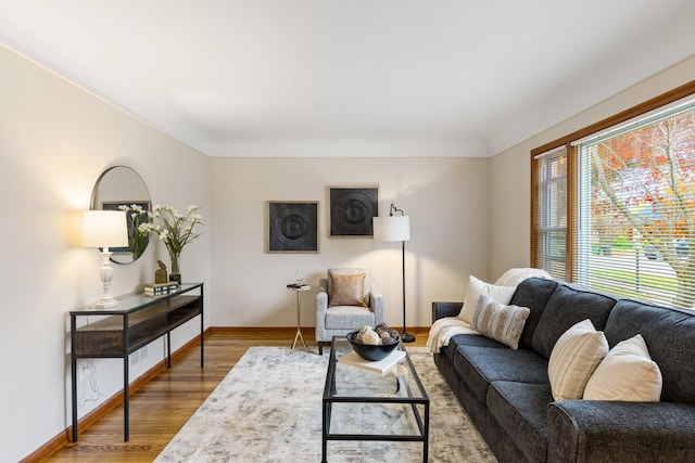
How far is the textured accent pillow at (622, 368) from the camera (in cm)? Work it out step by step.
Edge pixels: (586, 385), (662, 384)
True size ≈ 33.1 cm
Size in pixels = √((662 − 586)² + (385 − 384)²) = 76 px
Focal length ≈ 340 px
Depth = focal length × true size ÷ size in pixels = 340 × 33.1 ÷ 76 = 148.1 cm
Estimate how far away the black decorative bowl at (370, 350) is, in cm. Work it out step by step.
Edge pixels: (347, 336), (398, 345)
True size ≈ 35.6 cm
Size in pixels = √((398 − 347)² + (345 − 336)²) = 52 px
Depth = focal length × true size ÷ size in pixels = 340 × 35.6 ÷ 52 = 232.8 cm
